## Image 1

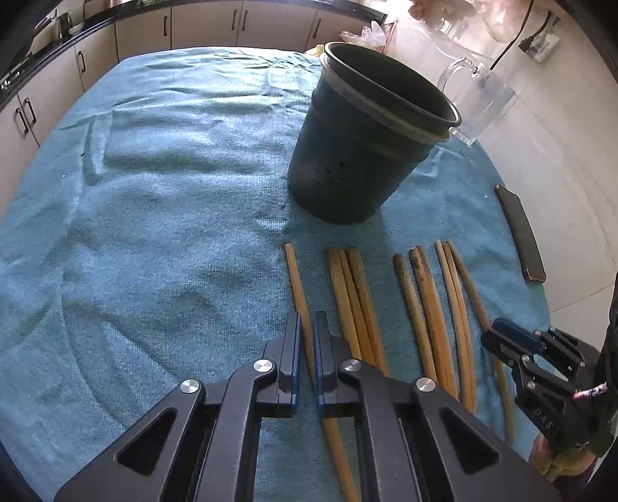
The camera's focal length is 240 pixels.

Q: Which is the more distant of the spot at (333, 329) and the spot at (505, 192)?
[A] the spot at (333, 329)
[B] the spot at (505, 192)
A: B
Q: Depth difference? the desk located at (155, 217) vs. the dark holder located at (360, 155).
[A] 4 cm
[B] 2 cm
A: B
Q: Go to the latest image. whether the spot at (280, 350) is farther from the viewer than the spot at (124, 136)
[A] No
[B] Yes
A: A
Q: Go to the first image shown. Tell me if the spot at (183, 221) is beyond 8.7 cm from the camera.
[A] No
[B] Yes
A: B
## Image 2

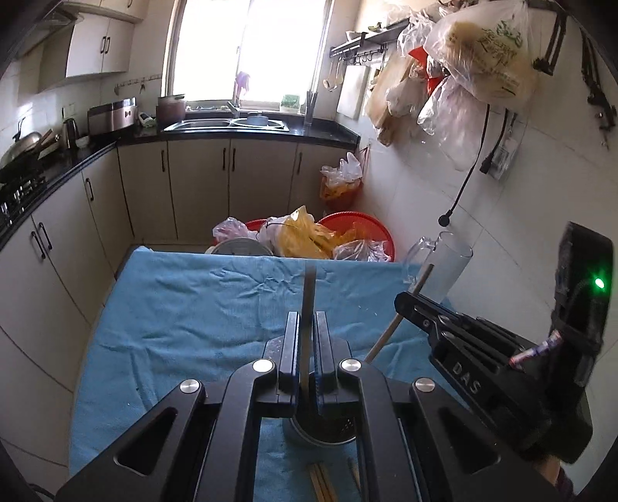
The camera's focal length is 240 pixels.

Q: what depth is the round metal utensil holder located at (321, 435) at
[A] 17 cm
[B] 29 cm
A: A
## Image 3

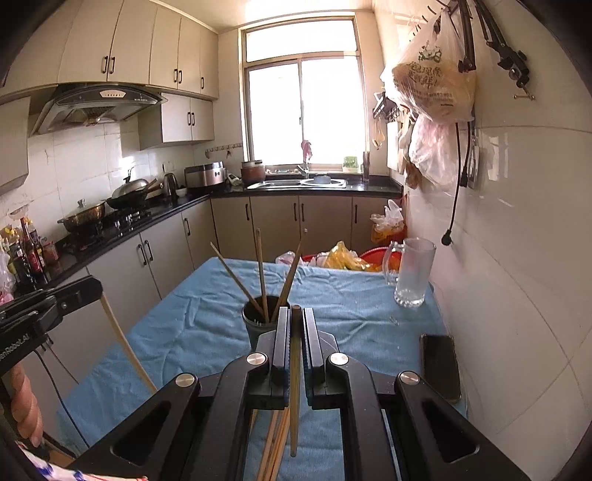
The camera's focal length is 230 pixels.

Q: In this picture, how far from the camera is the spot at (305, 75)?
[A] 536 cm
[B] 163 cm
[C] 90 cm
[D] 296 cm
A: B
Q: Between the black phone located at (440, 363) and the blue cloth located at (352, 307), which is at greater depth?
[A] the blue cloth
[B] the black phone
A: A
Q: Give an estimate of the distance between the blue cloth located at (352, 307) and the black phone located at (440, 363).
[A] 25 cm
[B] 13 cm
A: A
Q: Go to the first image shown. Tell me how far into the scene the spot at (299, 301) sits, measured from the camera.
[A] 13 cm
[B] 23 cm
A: A
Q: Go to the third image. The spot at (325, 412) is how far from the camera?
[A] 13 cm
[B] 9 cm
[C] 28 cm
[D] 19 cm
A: C
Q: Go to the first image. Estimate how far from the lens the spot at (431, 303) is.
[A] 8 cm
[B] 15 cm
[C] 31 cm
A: B
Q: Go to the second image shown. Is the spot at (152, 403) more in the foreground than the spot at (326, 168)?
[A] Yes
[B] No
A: A
